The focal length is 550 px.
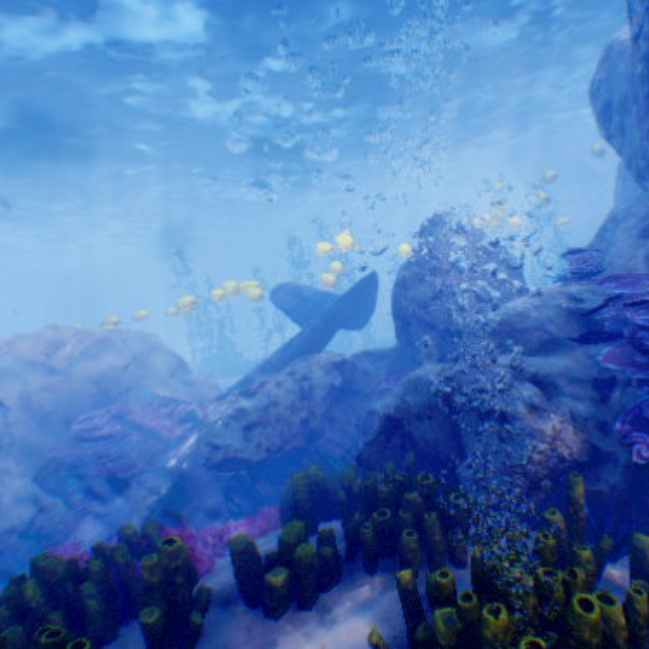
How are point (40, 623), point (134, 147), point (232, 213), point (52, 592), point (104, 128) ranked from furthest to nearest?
point (232, 213), point (134, 147), point (104, 128), point (52, 592), point (40, 623)

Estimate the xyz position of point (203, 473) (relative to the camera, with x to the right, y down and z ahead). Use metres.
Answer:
(-2.34, 2.91, 12.03)

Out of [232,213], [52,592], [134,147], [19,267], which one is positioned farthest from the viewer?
[19,267]

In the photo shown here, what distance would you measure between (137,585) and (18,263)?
219 ft

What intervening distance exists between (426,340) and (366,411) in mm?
1858

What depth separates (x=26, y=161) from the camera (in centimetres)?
2832

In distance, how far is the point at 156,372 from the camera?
15.9m

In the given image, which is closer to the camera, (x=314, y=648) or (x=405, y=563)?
(x=314, y=648)

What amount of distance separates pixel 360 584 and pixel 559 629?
173cm

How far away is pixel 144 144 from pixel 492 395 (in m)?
26.4

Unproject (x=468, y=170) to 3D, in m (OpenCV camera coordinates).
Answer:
(13.22, -14.15, 47.98)

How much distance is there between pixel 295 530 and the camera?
444cm

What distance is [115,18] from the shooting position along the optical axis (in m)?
15.9

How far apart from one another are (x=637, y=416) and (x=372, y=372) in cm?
771

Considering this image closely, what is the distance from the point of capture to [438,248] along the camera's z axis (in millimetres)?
11010

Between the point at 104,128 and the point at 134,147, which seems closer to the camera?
the point at 104,128

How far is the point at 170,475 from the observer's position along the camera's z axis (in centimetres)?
1193

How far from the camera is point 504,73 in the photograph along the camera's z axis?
954 inches

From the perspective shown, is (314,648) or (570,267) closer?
(314,648)

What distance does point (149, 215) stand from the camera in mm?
46978

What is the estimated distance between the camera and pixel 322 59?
20.4 m

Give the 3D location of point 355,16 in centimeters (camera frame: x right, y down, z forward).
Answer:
(106, -1020, 1724)

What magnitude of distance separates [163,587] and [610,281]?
19.9 feet
